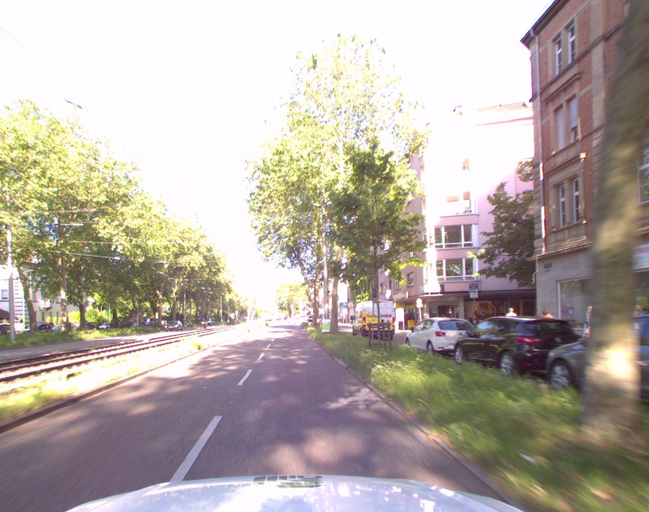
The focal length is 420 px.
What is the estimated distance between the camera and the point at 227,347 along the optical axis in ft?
67.8

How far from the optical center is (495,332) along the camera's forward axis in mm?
10862

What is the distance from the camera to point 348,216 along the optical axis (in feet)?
48.7

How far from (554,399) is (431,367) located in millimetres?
3723

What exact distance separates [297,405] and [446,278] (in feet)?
106

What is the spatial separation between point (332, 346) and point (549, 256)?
12.3 metres

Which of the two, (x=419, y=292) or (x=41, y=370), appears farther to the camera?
(x=419, y=292)

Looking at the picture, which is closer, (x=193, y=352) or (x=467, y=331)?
(x=467, y=331)

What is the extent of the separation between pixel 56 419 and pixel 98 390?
234 centimetres

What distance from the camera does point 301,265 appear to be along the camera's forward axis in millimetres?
44123

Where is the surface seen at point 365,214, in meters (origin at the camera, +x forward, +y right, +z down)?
(13.98, 1.19, -1.24)

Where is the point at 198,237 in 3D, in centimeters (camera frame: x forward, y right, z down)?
(6369, -1935, -272)

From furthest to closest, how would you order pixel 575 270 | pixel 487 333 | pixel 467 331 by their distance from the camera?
pixel 575 270
pixel 467 331
pixel 487 333

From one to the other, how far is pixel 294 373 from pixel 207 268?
5938 cm

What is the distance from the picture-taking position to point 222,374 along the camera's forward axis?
426 inches

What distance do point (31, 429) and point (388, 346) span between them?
11.4 metres

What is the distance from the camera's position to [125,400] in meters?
7.26

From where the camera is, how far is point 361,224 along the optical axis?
1413 centimetres

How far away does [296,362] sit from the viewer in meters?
13.6

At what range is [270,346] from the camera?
2074cm

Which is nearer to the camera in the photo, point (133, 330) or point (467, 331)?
point (467, 331)

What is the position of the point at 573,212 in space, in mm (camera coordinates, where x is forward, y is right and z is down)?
(20932, 11117, -1802)

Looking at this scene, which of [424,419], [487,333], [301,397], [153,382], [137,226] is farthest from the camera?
[137,226]
